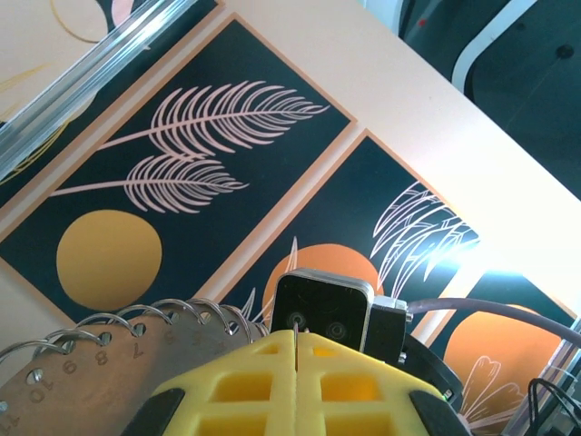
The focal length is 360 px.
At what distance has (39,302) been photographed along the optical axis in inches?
23.86

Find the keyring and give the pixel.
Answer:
(87, 363)

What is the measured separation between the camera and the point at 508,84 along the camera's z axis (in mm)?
2372

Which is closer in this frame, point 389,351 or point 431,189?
point 389,351

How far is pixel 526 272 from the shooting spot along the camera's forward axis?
2.312 feet

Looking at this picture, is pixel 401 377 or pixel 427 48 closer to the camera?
pixel 401 377

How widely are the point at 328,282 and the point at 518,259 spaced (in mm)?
694

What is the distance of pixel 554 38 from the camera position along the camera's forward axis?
7.870 feet

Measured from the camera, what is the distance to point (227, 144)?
26.51 inches

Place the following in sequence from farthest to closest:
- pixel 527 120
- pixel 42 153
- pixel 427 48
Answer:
pixel 527 120, pixel 427 48, pixel 42 153

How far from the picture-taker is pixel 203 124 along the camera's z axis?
673 mm

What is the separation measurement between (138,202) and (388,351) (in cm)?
58.2

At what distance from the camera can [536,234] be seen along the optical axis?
71.5cm

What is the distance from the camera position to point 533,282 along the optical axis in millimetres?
704

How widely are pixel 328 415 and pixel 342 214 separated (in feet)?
2.072

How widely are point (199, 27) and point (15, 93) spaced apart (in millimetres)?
337

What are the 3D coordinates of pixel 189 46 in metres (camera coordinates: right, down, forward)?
(-0.192, -0.333, 0.687)

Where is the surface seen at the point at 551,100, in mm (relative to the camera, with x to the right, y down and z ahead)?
(1760, -801, 2381)
